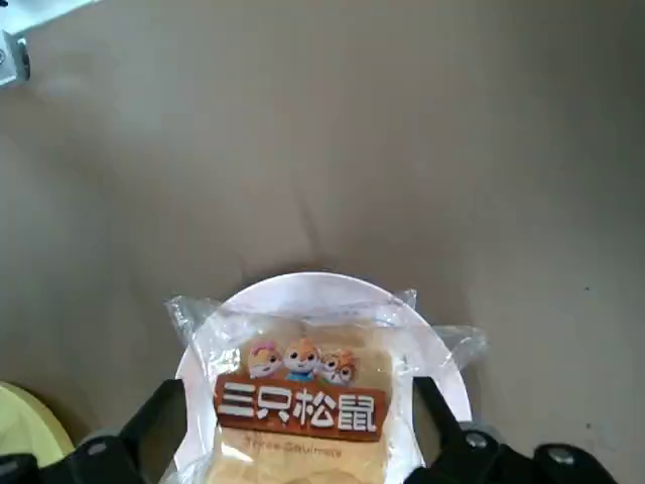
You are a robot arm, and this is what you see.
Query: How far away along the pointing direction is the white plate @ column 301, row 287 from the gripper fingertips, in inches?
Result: Counting only the direction the gripper points, the white plate @ column 301, row 287 is ahead of the jaw tips by 3.8 in.
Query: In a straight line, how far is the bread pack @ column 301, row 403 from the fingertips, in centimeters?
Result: Measured from the fingertips, the bread pack @ column 301, row 403 is 1.4 cm away.
